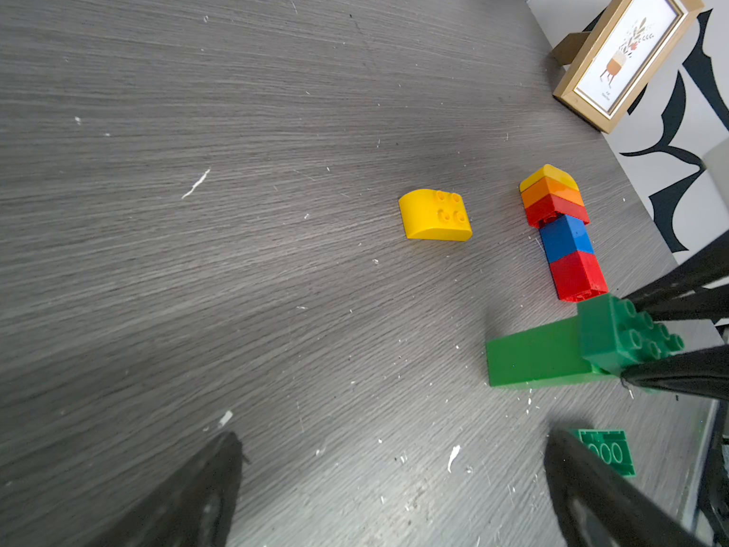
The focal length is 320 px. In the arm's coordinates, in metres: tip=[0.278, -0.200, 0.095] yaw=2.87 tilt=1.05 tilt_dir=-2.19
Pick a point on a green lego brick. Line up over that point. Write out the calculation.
Green lego brick: at (624, 340)
Going straight down, the gripper lands at: (307, 452)
Offset right in the picture: about 0.127 m
Offset up in the picture: about 0.045 m
Picture right, in the arm's axes = (cos(yaw), sin(yaw)) = (cos(2.87), sin(2.87)) = (-0.963, 0.268)
Picture up, in the arm's axes = (-sin(yaw), cos(yaw)) = (-0.268, -0.963)
Move = offset right * picture right + offset up * picture up = 0.127 * (-0.963, 0.268) + 0.045 * (-0.268, -0.963) = (-0.134, -0.009) m
Goal = tip + move = (0.278, -0.200) + (-0.134, -0.009) = (0.144, -0.209) m
Length of the move = sqrt((-0.134)^2 + (-0.009)^2) = 0.134 m
Lined up to begin with (within 0.02 m)? 0.134 >= 0.02, so no
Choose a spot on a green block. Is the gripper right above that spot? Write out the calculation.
Green block: at (605, 443)
Going straight down, the gripper lands at: (307, 452)
Offset right in the picture: about 0.229 m
Offset up in the picture: about 0.004 m
Picture right, in the arm's axes = (cos(yaw), sin(yaw)) = (cos(2.87), sin(2.87)) = (-0.963, 0.268)
Picture up, in the arm's axes = (-sin(yaw), cos(yaw)) = (-0.268, -0.963)
Move = offset right * picture right + offset up * picture up = 0.229 * (-0.963, 0.268) + 0.004 * (-0.268, -0.963) = (-0.222, 0.058) m
Goal = tip + move = (0.278, -0.200) + (-0.222, 0.058) = (0.056, -0.142) m
Length of the move = sqrt((-0.222)^2 + 0.058^2) = 0.229 m
Lined up (within 0.02 m)? 0.229 >= 0.02, so no
